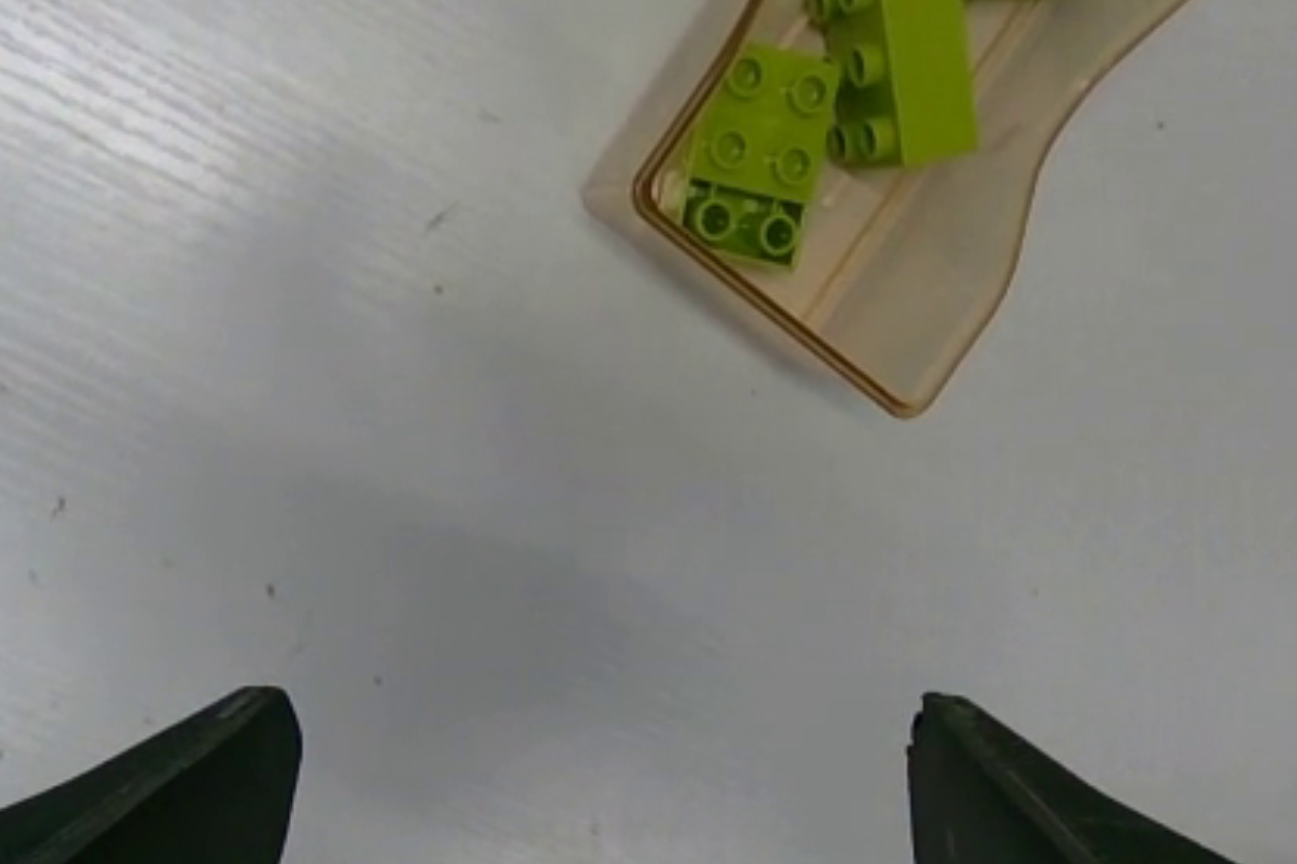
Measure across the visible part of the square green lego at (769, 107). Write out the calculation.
True span ≈ 3.1 cm
Opposite edges: (748, 191), (783, 52)
Apparent span = √((783 − 748)² + (191 − 52)²) = 143 px
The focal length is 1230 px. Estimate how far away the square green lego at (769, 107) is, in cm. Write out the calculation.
Depth = focal length × true span / apparent span = 1230 × 3.1 / 143 = 26.7 cm
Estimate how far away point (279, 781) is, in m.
0.14
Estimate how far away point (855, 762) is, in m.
0.36
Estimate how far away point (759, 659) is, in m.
0.34
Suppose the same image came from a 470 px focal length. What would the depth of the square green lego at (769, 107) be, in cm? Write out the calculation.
Depth = focal length × true span / apparent span = 470 × 3.1 / 143 = 10.2 cm
